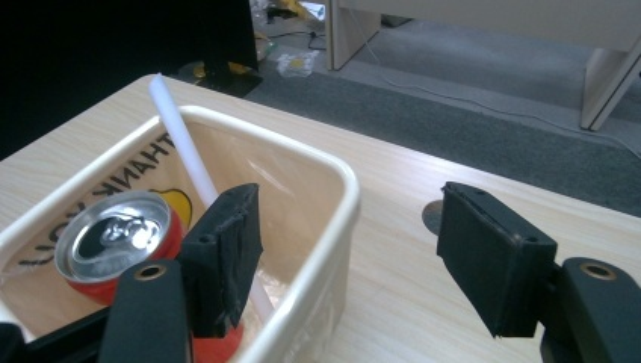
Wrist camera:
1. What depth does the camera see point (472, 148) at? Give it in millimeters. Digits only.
1333
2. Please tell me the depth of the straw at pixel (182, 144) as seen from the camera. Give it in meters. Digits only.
0.201
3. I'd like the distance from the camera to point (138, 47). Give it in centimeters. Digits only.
129.2
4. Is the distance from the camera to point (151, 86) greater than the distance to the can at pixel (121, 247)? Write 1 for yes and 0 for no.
1
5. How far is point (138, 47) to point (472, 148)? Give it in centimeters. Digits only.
140.0
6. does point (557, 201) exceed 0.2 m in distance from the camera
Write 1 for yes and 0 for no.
1
